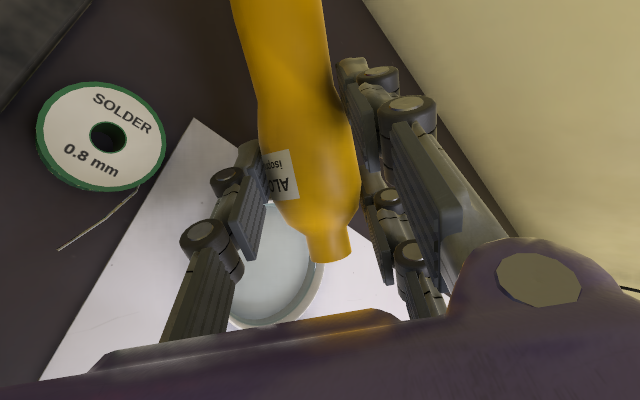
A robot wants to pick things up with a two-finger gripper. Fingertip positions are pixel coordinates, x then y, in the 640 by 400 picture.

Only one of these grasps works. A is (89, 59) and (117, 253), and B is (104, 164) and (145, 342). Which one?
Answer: A

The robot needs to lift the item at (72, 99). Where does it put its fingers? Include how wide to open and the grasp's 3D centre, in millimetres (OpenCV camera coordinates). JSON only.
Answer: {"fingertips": [[2, 170], [178, 159]], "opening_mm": 66, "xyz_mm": [-98, -16, 143]}

